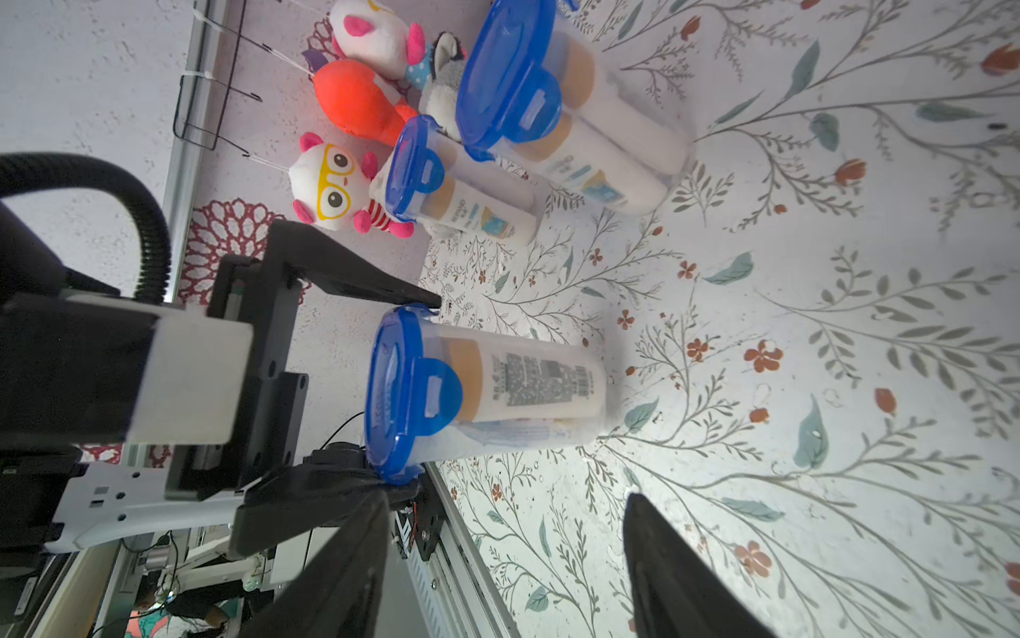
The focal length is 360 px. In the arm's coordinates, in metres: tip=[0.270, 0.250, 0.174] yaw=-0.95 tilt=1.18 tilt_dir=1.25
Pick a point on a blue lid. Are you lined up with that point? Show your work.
Blue lid: at (416, 171)
Going straight down, the gripper lands at: (770, 494)
Gap right in the image ≈ -0.151 m
Gap up in the image ≈ 0.224 m
Image right, in the arm's axes = (cos(yaw), sin(yaw)) = (cos(-0.95), sin(-0.95)) = (0.582, -0.813)
Image up, in the arm's axes = (-sin(yaw), cos(yaw)) = (0.813, 0.582)
Move = gap right · image right + gap up · image up = -0.151 · (0.582, -0.813) + 0.224 · (0.813, 0.582) = (0.094, 0.253) m
New position = tip + move = (0.270, 0.250) + (0.094, 0.253) = (0.364, 0.503) m
Length of the move = √(0.094² + 0.253²) = 0.270 m
Lined up (within 0.02 m)? 0.270 ≥ 0.02, so no
